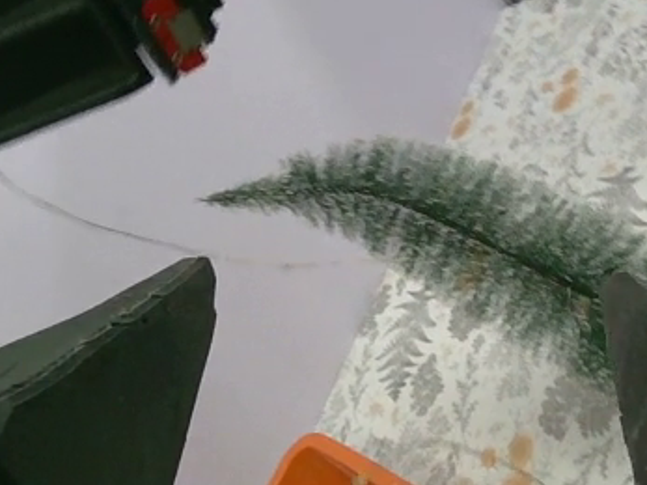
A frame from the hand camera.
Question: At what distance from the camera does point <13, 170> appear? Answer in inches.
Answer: 31.4 inches from the camera.

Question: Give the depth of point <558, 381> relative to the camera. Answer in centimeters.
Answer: Looks like 68.1 centimeters.

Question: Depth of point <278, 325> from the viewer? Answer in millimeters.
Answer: It's 951 millimeters away.

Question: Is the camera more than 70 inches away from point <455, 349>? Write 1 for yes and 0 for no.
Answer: 0

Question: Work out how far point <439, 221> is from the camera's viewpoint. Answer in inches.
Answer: It's 19.1 inches away.

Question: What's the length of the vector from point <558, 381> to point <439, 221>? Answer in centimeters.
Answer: approx 28.4 centimeters

